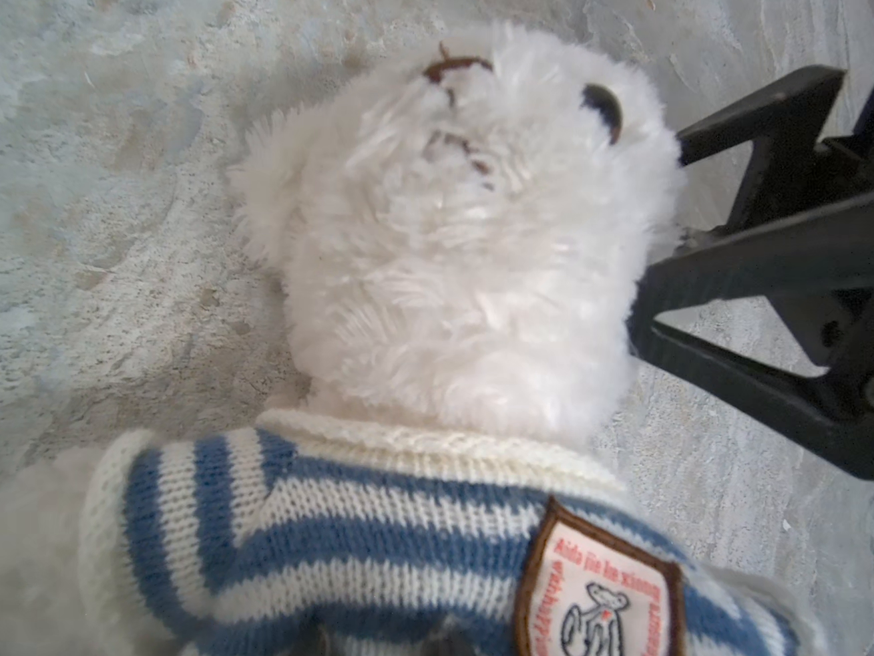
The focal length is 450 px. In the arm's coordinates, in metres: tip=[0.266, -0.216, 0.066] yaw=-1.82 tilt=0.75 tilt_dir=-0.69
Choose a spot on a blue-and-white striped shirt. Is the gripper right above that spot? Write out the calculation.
Blue-and-white striped shirt: pixel (314, 525)
Going straight down, the gripper lands at: (374, 642)
Gap right in the picture ≈ -0.014 m
Gap up in the picture ≈ 0.022 m
Picture right, in the arm's axes = (cos(yaw), sin(yaw)) = (cos(-1.82), sin(-1.82)) = (-0.247, -0.969)
Picture up, in the arm's axes = (-sin(yaw), cos(yaw)) = (0.969, -0.247)
Move = gap right * picture right + gap up * picture up = -0.014 * (-0.247, -0.969) + 0.022 * (0.969, -0.247) = (0.025, 0.008) m
Target = tip + move = (0.266, -0.216) + (0.025, 0.008) = (0.291, -0.208) m
Length of the move = sqrt(0.025^2 + 0.008^2) = 0.026 m
Lined up (within 0.02 m)? 0.026 >= 0.02, so no
